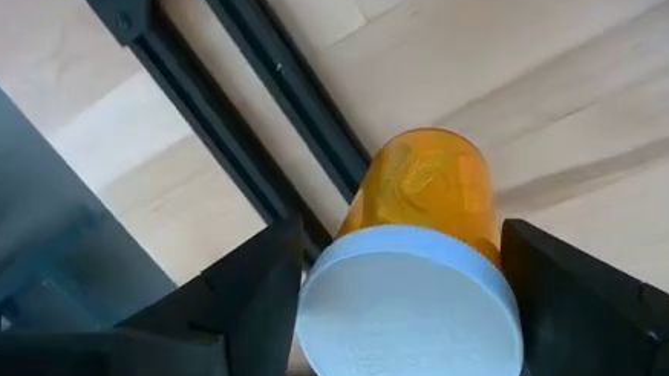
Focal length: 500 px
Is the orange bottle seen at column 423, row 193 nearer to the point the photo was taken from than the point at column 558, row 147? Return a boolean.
true
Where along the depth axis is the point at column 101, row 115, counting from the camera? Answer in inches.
12.8
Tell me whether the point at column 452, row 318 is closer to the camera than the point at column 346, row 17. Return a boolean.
true
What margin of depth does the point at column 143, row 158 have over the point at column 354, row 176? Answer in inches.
2.2
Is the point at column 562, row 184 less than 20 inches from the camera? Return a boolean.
true
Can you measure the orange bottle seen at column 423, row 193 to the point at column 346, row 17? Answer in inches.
6.5
